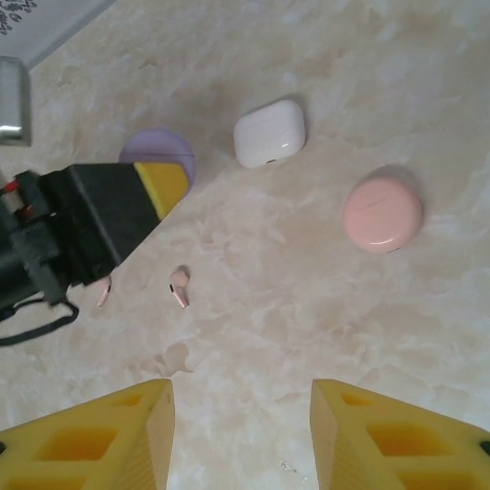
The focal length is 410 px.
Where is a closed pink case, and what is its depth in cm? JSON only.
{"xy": [383, 213], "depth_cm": 25.6}
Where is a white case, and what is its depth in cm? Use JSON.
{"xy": [270, 131], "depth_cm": 31.3}
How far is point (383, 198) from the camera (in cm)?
25.7
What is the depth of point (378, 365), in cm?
26.4
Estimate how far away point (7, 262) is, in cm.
21.2
